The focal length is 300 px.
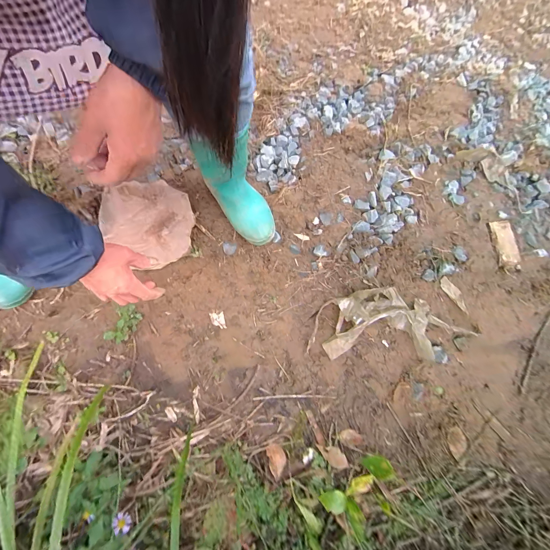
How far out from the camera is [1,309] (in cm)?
62.1

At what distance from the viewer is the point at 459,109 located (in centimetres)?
91.9

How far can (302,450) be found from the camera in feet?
1.893

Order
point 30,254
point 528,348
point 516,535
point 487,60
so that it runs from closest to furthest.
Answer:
point 30,254 < point 516,535 < point 528,348 < point 487,60

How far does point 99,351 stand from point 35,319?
148 millimetres

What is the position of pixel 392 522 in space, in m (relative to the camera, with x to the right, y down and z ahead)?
(0.222, 0.466, 0.570)

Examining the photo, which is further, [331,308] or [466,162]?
[466,162]

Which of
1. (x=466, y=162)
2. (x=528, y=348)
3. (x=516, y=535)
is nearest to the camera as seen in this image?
(x=516, y=535)

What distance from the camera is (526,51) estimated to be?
1112mm

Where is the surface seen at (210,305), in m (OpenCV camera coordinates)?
(-0.146, 0.070, 0.685)

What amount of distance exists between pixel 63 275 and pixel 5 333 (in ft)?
1.263

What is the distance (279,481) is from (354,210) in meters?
0.593

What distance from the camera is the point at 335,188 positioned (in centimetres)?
76.5

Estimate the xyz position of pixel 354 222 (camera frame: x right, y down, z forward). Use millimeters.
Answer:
(191, -125, 727)

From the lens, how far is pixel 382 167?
0.792 metres

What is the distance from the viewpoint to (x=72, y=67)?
35.6cm

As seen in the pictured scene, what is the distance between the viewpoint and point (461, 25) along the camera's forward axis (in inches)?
44.48

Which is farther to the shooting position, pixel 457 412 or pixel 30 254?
pixel 457 412

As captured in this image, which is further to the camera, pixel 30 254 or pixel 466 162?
pixel 466 162

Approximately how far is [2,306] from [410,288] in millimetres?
871

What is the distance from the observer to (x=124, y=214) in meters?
0.650

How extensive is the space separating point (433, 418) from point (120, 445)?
62.6 cm

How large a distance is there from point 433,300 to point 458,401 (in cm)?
22.7
